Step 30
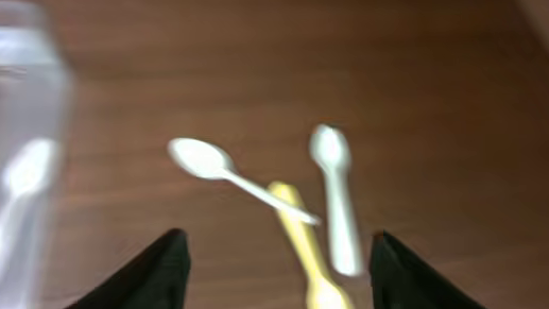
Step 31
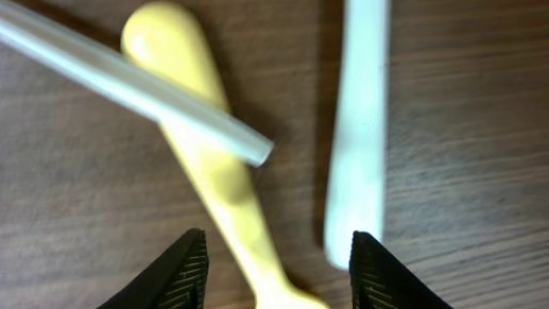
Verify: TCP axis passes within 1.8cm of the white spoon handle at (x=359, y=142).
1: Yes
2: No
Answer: 2
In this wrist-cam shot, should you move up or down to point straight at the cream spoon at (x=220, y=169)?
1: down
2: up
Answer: 2
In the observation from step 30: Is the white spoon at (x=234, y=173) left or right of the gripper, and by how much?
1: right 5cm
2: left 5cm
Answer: 2
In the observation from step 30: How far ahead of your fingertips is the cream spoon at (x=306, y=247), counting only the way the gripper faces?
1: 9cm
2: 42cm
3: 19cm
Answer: 3
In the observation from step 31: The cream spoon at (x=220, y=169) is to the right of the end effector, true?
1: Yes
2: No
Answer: 2
